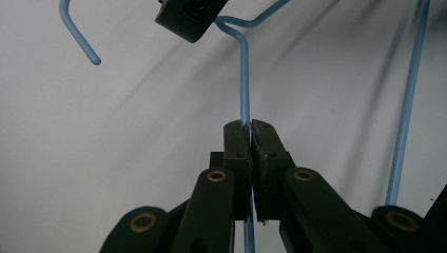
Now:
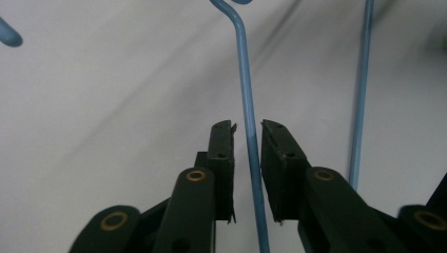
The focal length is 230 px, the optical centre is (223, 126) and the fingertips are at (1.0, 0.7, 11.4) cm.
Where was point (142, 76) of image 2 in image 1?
[170, 84]
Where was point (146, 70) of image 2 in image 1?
[172, 78]
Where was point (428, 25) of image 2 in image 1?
out of view
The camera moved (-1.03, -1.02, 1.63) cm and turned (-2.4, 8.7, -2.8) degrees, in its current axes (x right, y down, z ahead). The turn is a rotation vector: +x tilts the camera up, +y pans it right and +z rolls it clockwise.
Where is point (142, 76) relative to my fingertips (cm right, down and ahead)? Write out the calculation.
Match in image 1: (170, 84)
Lens distortion: small
With the camera's turn undone = (170, 84) rotated by (2.4, -8.7, 2.8) degrees = (133, 68)
Disparity in x = 133 - 142 = -9 px, too small to triangulate
Depth by eye: about 15.6 cm
Right of the camera = (x - centre x) * depth / focal length = (142 - 223) * 15.6 / 230 = -5.5 cm
Down from the camera = (y - centre y) * depth / focal length = (76 - 126) * 15.6 / 230 = -3.4 cm
Offset = (right, down, depth) - fingertips = (-5.5, -3.4, 15.6) - (1.0, 0.7, 11.4) = (-6.5, -4.1, 4.2) cm
Would the fingertips close on that exact spot? no
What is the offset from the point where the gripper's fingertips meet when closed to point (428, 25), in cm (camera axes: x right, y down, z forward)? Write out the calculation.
Match in image 1: out of view, so can't triangulate
Depth by eye: about 16.5 cm
Right of the camera = (x - centre x) * depth / focal length = (428 - 223) * 16.5 / 230 = 14.7 cm
Down from the camera = (y - centre y) * depth / focal length = (25 - 126) * 16.5 / 230 = -7.2 cm
Offset = (right, down, depth) - fingertips = (14.7, -7.2, 16.5) - (1.0, 0.7, 11.4) = (13.7, -7.9, 5.1) cm
Would the fingertips close on that exact spot? no
